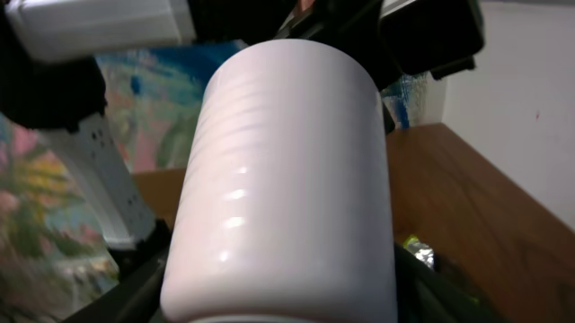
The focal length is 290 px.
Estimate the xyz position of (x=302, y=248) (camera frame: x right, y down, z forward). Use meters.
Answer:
(0.004, 0.021, 0.068)

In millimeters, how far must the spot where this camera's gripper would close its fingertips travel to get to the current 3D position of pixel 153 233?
427

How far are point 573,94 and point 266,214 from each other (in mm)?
676

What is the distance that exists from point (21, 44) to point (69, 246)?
4.194ft

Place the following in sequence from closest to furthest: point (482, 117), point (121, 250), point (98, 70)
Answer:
point (98, 70), point (121, 250), point (482, 117)

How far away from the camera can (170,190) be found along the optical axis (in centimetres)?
100.4

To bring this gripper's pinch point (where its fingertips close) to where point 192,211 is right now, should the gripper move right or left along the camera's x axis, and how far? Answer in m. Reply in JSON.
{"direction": "left", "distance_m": 0.025}

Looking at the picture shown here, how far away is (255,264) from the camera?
0.07 metres

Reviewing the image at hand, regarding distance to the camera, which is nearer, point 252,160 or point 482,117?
point 252,160

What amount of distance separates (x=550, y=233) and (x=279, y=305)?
0.69 meters

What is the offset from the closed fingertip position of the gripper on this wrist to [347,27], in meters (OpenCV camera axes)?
(0.045, -0.130, 0.113)

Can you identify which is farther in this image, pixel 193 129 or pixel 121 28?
pixel 193 129

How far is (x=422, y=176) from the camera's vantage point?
739mm

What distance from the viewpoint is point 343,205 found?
0.252 feet

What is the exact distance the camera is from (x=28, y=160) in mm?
1039

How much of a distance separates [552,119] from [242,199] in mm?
706

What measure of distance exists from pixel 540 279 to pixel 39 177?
4.780 feet

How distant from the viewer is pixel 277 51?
0.10 meters

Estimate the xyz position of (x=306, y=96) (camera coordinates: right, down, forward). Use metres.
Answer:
(0.007, -0.019, 0.088)

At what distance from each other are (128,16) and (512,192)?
0.77 m

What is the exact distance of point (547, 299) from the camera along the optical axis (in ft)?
1.43

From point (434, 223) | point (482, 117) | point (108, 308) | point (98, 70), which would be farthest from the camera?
point (482, 117)

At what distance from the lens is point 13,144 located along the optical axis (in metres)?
1.01

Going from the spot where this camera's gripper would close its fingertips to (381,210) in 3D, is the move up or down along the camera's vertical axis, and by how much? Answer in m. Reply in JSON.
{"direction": "up", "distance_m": 0.020}

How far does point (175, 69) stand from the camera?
940 mm

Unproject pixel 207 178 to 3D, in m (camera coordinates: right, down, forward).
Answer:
(-0.022, 0.005, 0.082)

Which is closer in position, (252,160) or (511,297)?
(252,160)
